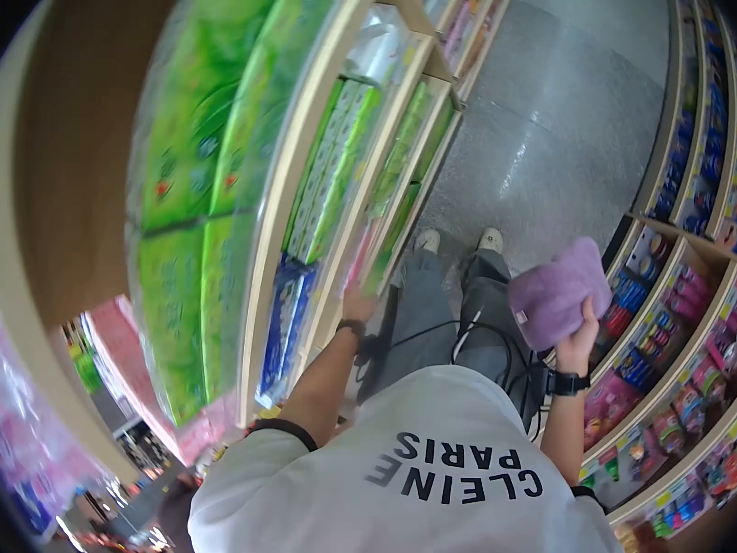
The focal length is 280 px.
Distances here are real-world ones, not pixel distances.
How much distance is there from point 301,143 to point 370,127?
0.207 meters

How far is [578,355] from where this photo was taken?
12.92 inches

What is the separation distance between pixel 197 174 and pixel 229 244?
9.9cm

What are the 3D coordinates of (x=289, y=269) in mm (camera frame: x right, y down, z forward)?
(-149, -13, 521)

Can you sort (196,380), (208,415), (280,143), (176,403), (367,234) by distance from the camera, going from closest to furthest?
(280,143) → (176,403) → (196,380) → (208,415) → (367,234)

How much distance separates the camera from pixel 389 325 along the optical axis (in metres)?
0.653

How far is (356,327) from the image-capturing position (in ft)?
1.796

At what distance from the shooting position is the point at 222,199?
0.233m

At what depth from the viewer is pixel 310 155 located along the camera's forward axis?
0.433 meters

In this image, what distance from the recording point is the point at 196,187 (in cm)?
19.6

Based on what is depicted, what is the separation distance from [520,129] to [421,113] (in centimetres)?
66.0

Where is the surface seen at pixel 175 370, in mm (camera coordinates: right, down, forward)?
(-241, 117, 279)

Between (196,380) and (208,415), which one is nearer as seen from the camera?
(196,380)

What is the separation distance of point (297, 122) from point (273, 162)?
48mm

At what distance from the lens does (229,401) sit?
1.423ft

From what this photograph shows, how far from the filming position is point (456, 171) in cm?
110.7

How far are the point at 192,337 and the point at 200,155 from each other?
8.34 inches

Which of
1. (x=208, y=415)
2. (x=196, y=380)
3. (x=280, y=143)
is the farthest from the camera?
(x=208, y=415)

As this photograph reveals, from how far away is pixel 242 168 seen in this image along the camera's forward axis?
0.766 ft

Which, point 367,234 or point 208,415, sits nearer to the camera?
point 208,415

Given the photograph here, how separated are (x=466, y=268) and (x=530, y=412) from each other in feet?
2.519

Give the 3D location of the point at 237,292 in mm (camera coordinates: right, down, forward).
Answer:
(-163, 20, 326)

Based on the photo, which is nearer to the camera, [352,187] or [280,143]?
[280,143]
